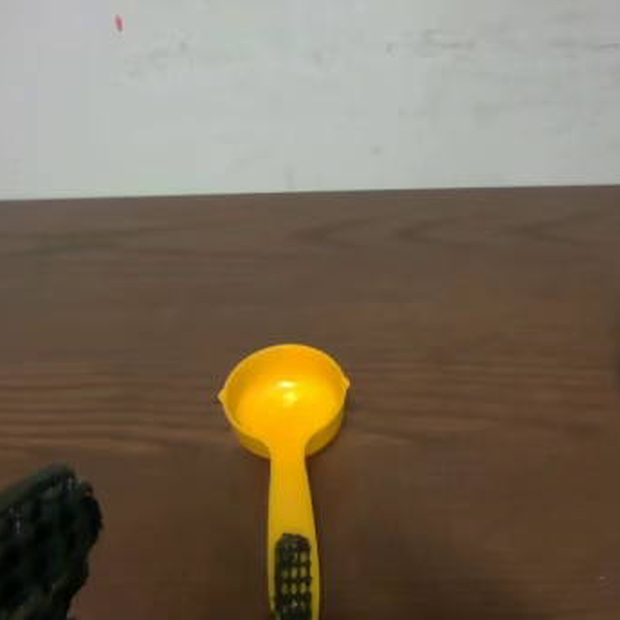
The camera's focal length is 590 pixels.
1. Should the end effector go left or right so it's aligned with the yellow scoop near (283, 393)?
To reach the yellow scoop near (283, 393), the hand has to go left.
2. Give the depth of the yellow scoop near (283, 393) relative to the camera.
The camera sees the yellow scoop near (283, 393) at a depth of 329 mm.
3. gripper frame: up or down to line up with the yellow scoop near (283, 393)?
For pointing at the yellow scoop near (283, 393), the required vertical shift in the end effector's frame is down.
